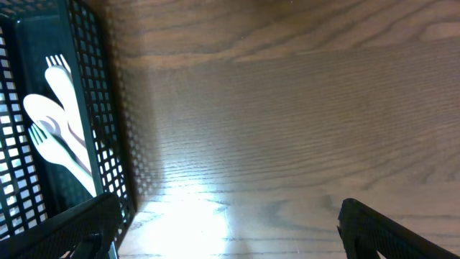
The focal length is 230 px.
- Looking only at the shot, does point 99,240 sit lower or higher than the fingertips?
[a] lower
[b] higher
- a
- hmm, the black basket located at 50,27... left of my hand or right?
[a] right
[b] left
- b
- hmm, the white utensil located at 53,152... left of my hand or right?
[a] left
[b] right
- a
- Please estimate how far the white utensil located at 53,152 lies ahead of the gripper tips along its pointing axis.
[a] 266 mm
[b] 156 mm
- b
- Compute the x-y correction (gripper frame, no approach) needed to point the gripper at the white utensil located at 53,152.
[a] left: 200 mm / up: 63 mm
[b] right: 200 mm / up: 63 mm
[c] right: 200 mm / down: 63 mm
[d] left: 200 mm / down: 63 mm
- d
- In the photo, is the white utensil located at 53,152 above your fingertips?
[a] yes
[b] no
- a
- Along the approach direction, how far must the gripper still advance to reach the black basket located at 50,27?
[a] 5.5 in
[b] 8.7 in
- b
